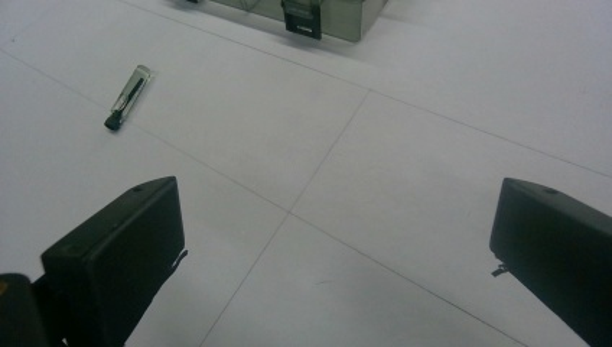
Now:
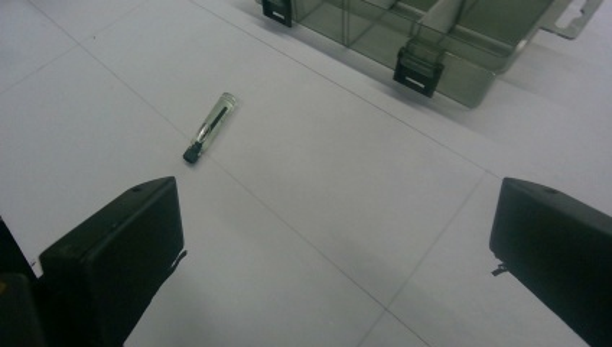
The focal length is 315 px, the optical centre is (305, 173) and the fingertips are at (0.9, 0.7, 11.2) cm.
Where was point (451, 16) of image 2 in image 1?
out of view
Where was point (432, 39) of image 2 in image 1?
out of view
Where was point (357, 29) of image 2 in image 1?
out of view
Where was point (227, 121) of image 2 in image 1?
[144, 90]
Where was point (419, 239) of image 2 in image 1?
[315, 152]
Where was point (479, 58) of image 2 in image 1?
out of view
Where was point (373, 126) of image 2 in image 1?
[273, 72]
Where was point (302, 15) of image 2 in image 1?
out of view
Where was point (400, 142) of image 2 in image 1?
[297, 80]
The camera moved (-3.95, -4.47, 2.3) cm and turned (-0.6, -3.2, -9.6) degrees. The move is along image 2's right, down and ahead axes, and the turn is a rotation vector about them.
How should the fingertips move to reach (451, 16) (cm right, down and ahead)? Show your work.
Match in image 1: out of view, so can't triangulate
Estimated depth ≈ 20.4 cm
Right of the camera = (x - centre x) × depth / focal length = (451 - 305) × 20.4 / 315 = 9.5 cm
Down from the camera = (y - centre y) × depth / focal length = (16 - 173) × 20.4 / 315 = -10.2 cm
From the fingertips = (right, down, depth) - fingertips = (9.5, -10.2, 20.4) - (0.9, 0.7, 11.2) = (8.6, -10.9, 9.2) cm
Between the fingers? no
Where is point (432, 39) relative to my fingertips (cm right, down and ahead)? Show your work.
Match in image 1: out of view, so can't triangulate
Estimated depth ≈ 16.8 cm
Right of the camera = (x - centre x) × depth / focal length = (432 - 305) × 16.8 / 315 = 6.8 cm
Down from the camera = (y - centre y) × depth / focal length = (39 - 173) × 16.8 / 315 = -7.1 cm
From the fingertips = (right, down, depth) - fingertips = (6.8, -7.1, 16.8) - (0.9, 0.7, 11.2) = (5.9, -7.8, 5.6) cm
Between the fingers? no
